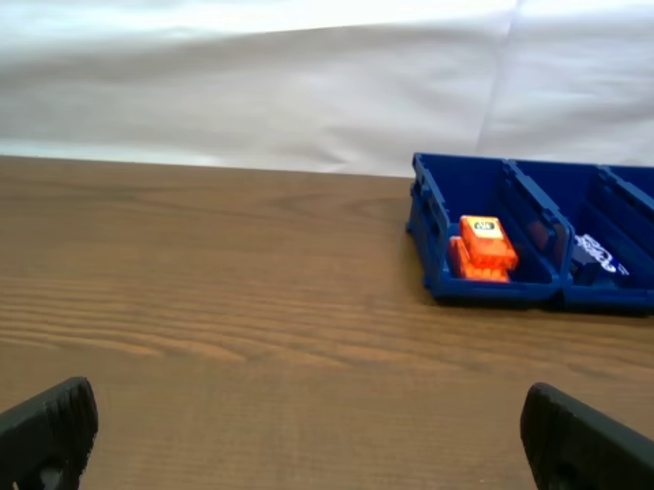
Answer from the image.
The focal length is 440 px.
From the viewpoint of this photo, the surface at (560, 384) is 13.0 in away.
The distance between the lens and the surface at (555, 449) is 3.3 in.
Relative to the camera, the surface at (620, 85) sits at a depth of 22.7 in.
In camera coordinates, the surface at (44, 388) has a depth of 11.1 in.
